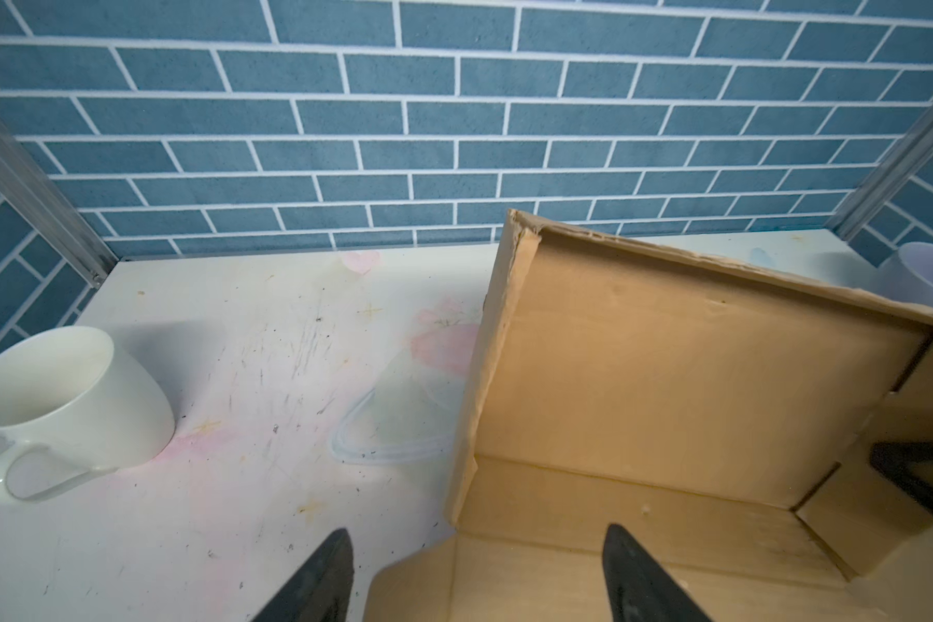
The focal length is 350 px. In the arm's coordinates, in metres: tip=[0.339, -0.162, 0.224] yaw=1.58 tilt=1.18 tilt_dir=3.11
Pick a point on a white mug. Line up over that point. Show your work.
White mug: pixel (78, 405)
Where the gripper would land: (446, 618)
Offset right in the picture ≈ -0.259 m
Offset up in the picture ≈ 0.105 m
Picture right, in the arm's axes = (cos(yaw), sin(yaw)) = (cos(1.58), sin(1.58)) = (-0.009, 1.000)
Picture up, in the arm's axes = (-sin(yaw), cos(yaw)) = (-1.000, -0.009)
Move = offset right × picture right + offset up × picture up = -0.259 × (-0.009, 1.000) + 0.105 × (-1.000, -0.009) = (-0.103, -0.260) m
Goal = tip + move = (0.339, -0.162) + (-0.103, -0.260) = (0.236, -0.422) m
Length of the move = √((-0.103)² + (-0.260)²) = 0.280 m
Lined up before the move (within 0.02 m)? 0.280 ≥ 0.02, so no
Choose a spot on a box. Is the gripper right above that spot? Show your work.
Box: pixel (686, 390)
Where the gripper would land: (446, 618)
Offset right in the picture ≈ 0.151 m
Offset up in the picture ≈ 0.103 m
Picture right, in the arm's axes = (cos(yaw), sin(yaw)) = (cos(1.58), sin(1.58)) = (-0.009, 1.000)
Picture up, in the arm's axes = (-sin(yaw), cos(yaw)) = (-1.000, -0.009)
Move = offset right × picture right + offset up × picture up = 0.151 × (-0.009, 1.000) + 0.103 × (-1.000, -0.009) = (-0.104, 0.150) m
Goal = tip + move = (0.339, -0.162) + (-0.104, 0.150) = (0.235, -0.012) m
Length of the move = √((-0.104)² + 0.150²) = 0.183 m
Lined up (within 0.02 m)? 0.183 ≥ 0.02, so no
